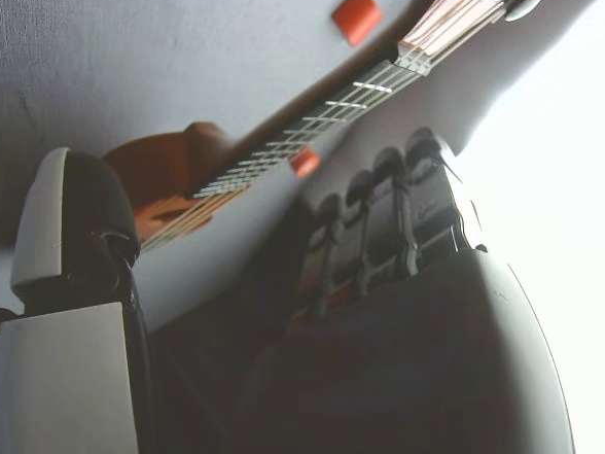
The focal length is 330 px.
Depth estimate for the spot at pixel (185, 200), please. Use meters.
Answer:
Close to 0.169 m.
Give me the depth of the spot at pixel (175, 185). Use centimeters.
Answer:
It's roughly 16.2 cm from the lens.
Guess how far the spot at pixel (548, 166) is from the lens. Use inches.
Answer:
13.6 in.
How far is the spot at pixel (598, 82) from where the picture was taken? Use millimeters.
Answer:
Depth: 292 mm.
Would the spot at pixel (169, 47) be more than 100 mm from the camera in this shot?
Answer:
Yes.
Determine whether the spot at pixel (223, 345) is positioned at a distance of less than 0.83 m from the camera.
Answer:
Yes.
